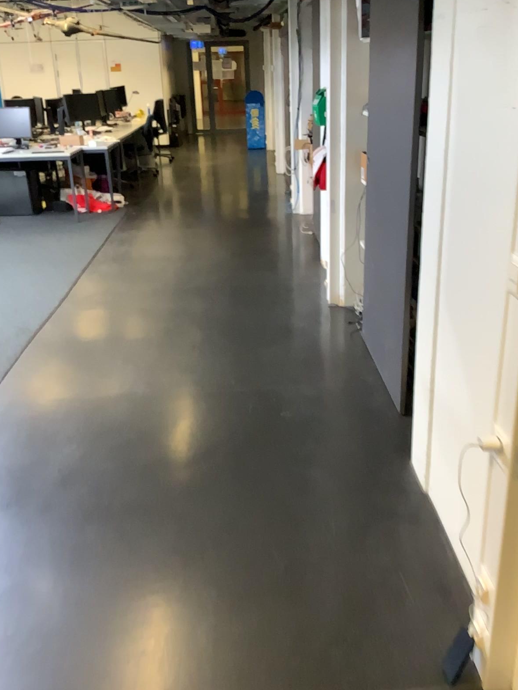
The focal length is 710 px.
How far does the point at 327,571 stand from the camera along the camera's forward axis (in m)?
2.30

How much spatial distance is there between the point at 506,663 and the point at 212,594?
0.90m

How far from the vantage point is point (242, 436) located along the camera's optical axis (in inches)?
124

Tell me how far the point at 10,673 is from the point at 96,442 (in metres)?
1.28

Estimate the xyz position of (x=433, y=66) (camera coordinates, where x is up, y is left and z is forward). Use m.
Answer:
(0.87, -0.55, 2.21)

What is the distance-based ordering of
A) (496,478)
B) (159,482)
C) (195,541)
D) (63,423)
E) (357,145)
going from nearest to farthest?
(496,478), (195,541), (159,482), (63,423), (357,145)

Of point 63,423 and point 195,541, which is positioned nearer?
point 195,541

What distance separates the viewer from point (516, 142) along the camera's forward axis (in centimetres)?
163

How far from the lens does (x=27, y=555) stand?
244 centimetres

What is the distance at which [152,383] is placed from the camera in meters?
3.71

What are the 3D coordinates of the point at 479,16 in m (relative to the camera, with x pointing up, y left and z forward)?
(0.87, -0.58, 1.85)

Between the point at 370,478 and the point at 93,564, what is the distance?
1.10 meters

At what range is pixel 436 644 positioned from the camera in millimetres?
1985

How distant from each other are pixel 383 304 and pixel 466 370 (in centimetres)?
127

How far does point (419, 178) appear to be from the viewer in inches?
109

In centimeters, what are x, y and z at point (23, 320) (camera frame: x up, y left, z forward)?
(16, 154, 468)

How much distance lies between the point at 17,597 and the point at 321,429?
4.81 ft

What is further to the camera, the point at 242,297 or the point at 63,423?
the point at 242,297

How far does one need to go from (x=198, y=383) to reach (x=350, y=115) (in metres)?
1.91

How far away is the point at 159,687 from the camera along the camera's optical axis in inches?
74.6

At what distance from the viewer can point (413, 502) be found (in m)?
2.63

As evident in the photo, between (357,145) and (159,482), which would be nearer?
(159,482)

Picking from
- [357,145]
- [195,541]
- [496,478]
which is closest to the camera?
[496,478]
